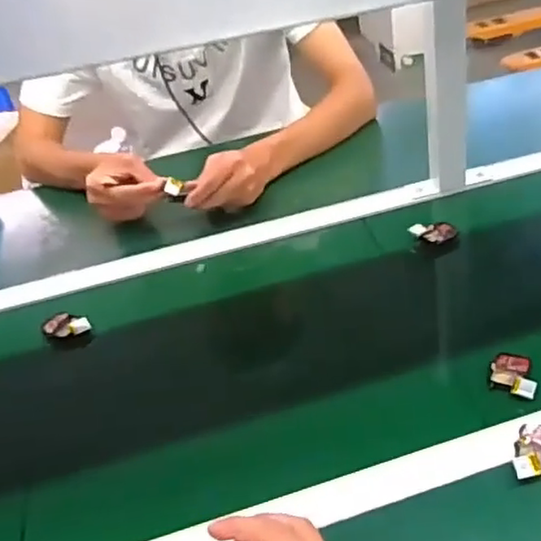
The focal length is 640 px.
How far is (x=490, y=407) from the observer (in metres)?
0.57

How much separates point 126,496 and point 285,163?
0.54m

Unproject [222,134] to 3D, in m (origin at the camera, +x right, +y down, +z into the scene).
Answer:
(-0.070, -0.229, 1.179)

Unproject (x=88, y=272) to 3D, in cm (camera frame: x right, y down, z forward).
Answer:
(-22.5, 0.8, 88.9)

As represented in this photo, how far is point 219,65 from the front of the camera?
110.5cm

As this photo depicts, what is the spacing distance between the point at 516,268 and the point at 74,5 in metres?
0.67

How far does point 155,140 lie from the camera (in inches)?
46.30

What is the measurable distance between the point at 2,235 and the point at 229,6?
850 millimetres

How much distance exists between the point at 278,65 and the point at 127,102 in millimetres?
259

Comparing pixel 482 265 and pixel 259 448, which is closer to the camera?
pixel 259 448

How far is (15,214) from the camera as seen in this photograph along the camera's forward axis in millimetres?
1118

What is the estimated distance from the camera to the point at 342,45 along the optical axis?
1.00 meters

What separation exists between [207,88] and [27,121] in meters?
0.28

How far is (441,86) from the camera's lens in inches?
30.57

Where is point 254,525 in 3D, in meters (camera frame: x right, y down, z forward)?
(-0.008, 0.163, 0.399)

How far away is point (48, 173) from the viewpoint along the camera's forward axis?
1028 millimetres

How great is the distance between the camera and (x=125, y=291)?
932mm

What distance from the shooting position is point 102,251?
3.070 ft

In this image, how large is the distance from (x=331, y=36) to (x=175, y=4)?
732 millimetres
